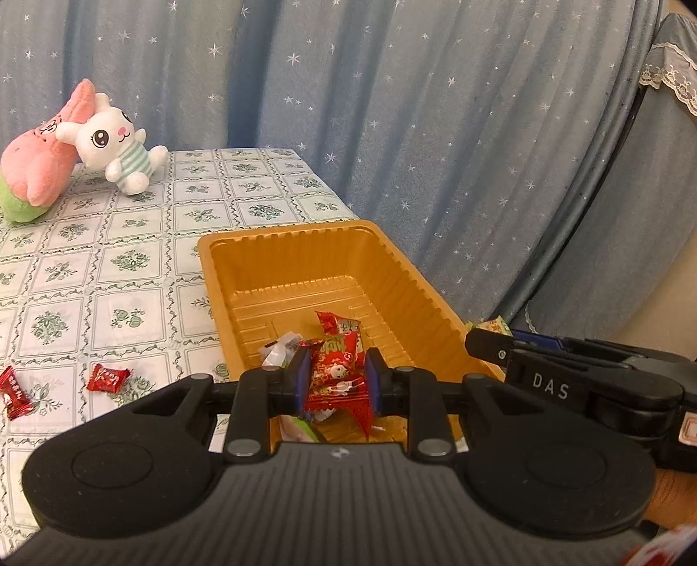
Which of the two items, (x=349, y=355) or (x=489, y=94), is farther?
(x=489, y=94)

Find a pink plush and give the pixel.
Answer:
[38,161]

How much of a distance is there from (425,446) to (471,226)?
1155 millimetres

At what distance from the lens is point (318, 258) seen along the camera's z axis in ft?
1.26

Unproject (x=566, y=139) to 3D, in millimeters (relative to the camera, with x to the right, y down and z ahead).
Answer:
(745, -447, 808)

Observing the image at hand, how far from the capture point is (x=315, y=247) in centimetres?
37.5

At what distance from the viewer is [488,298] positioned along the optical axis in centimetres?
122.2

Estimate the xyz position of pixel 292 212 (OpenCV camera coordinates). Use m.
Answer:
(-0.072, -0.098, 0.498)

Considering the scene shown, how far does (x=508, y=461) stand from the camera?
0.05 m

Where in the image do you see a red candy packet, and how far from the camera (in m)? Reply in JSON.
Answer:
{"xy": [338, 377], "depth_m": 0.142}

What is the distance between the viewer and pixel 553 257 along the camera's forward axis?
1009 mm

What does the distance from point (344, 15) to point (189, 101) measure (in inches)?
15.21

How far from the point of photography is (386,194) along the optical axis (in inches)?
35.45

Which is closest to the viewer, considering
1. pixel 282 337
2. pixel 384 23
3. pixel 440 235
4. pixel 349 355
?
pixel 349 355

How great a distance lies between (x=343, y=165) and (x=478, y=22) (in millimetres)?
539

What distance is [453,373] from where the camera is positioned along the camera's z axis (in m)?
0.29

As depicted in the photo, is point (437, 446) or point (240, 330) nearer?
point (437, 446)

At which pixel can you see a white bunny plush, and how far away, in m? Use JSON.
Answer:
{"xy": [116, 143], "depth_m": 0.381}

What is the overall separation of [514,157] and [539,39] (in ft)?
1.37

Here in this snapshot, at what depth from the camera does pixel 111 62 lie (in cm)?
48.1

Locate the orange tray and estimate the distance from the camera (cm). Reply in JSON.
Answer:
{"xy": [305, 257], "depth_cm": 37.4}
